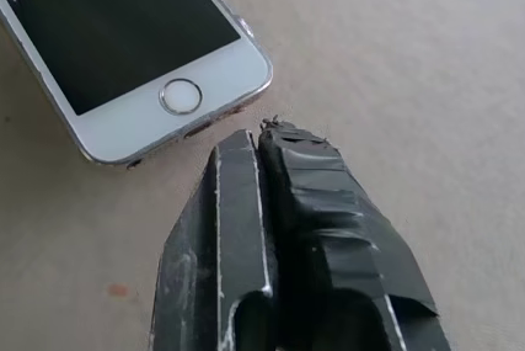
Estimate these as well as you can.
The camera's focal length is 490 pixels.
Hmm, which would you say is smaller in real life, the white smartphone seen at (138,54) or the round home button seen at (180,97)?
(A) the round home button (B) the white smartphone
A
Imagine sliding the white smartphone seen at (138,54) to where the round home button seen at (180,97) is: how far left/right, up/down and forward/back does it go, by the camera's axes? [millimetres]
right 12 mm, then down 12 mm, then back 2 mm
